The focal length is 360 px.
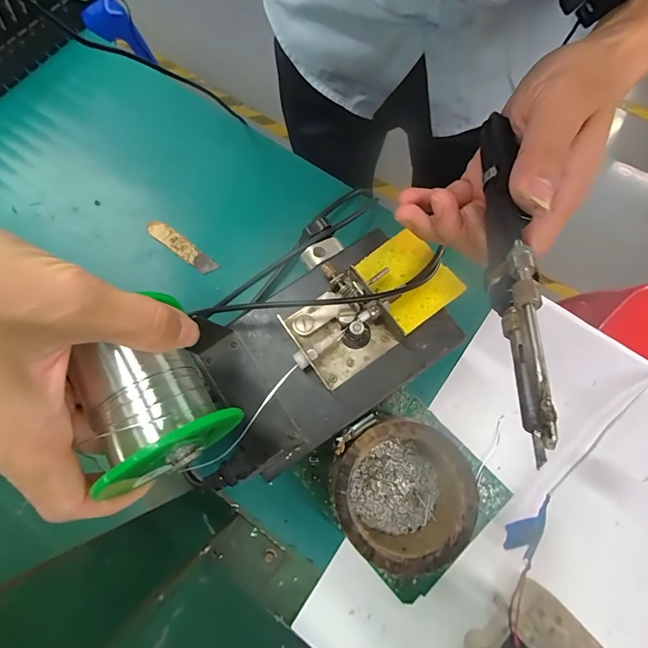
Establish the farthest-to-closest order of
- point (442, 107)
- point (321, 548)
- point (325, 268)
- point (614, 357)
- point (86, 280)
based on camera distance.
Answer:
point (442, 107) → point (614, 357) → point (321, 548) → point (325, 268) → point (86, 280)

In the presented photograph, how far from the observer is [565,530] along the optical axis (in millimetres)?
309

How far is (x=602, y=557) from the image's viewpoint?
297mm

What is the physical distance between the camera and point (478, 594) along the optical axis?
290mm

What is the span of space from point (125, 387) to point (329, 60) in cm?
48.2

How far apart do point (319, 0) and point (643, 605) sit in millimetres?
652

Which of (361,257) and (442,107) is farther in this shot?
(442,107)

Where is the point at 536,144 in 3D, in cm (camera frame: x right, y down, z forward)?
(10.0, -8.5, 17.2)

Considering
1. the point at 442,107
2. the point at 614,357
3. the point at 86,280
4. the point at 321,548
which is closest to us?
the point at 86,280

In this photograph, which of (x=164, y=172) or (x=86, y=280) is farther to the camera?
(x=164, y=172)

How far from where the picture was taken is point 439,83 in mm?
451

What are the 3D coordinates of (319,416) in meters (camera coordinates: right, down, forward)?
(-0.003, 0.065, 0.256)

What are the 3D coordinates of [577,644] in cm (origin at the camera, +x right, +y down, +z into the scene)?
(17.8, 22.5, 25.6)

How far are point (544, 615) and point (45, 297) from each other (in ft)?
1.19

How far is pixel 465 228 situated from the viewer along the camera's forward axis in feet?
0.68

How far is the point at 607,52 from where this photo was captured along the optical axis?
0.624 ft

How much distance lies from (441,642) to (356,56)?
1.961 feet

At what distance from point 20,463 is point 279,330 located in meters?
0.17

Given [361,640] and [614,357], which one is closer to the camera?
[361,640]

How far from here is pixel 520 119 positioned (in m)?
0.19

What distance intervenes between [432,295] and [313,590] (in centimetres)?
24.7

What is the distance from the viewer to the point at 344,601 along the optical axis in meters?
0.28

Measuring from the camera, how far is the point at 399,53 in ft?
1.39
